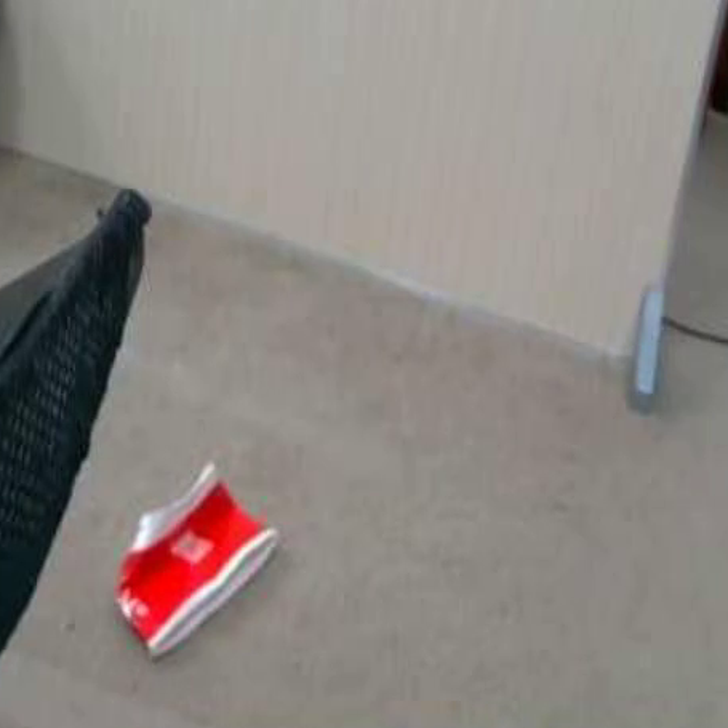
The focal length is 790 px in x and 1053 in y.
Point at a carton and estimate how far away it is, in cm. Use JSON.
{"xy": [189, 562], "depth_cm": 70.3}
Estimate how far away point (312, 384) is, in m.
1.053
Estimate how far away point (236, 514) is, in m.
0.766
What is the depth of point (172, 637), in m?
0.654
